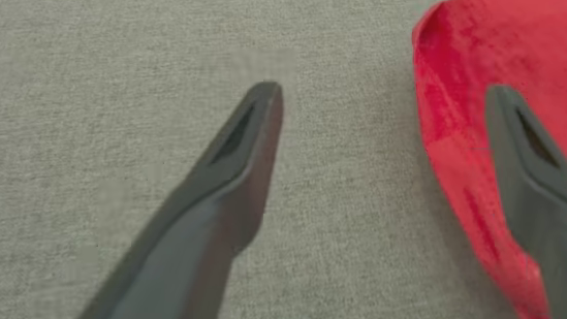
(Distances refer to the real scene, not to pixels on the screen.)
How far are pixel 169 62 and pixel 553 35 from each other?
0.166m

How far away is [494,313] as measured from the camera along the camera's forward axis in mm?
160

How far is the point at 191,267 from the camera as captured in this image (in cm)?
7.4

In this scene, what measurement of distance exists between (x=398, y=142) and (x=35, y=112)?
14.9 centimetres

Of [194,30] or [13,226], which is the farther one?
[194,30]

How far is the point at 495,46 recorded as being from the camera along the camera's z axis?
174 millimetres

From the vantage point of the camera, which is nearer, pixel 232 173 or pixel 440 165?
pixel 232 173

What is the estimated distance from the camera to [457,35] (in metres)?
0.184

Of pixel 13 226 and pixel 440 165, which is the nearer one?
pixel 440 165

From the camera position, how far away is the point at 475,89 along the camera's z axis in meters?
0.178

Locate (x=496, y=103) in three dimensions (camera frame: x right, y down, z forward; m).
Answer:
(0.041, -0.010, 0.092)

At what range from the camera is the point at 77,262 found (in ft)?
0.585

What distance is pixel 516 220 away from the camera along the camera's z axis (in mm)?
83

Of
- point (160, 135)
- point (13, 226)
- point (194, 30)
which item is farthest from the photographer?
point (194, 30)

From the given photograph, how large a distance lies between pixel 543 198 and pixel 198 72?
0.182 m

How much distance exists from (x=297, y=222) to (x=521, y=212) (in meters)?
0.107

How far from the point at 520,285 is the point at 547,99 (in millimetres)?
63

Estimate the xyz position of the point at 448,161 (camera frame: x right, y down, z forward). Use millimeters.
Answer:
(55, 1, 164)

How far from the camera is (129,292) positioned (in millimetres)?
69

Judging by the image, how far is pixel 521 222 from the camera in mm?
82

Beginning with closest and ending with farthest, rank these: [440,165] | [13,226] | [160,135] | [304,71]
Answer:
1. [440,165]
2. [13,226]
3. [160,135]
4. [304,71]

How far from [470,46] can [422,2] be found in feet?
0.322

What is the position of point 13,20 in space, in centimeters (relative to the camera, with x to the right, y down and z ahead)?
(-13.5, -7.1, 26.9)
